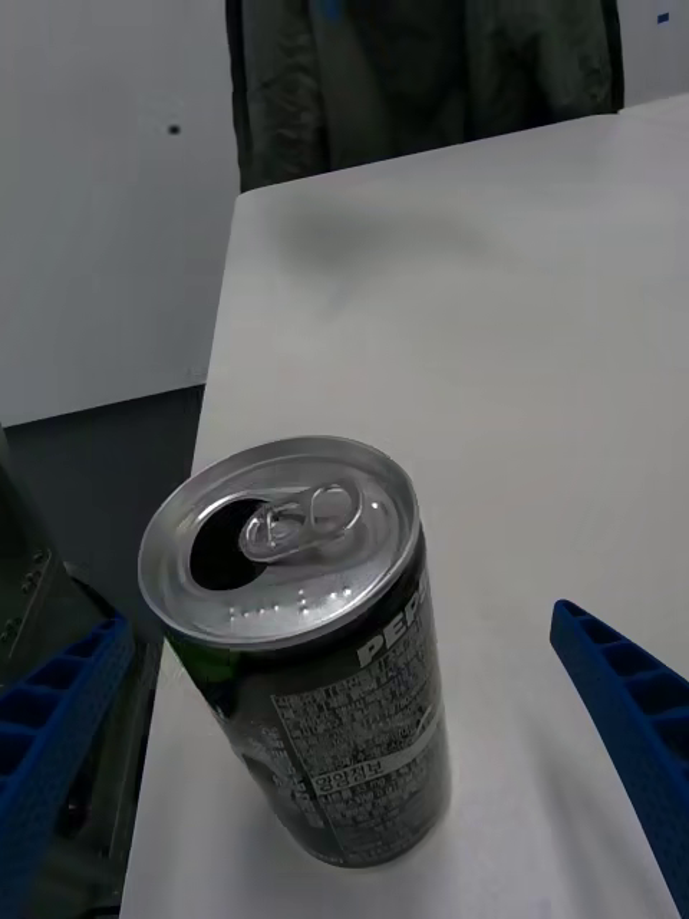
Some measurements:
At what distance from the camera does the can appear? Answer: 0.089 m
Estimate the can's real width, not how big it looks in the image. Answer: 0.045 m
